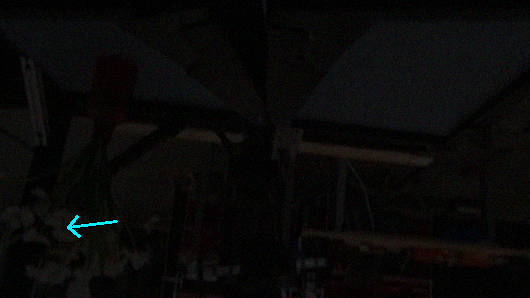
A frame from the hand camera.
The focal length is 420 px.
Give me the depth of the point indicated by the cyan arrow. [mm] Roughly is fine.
496 millimetres

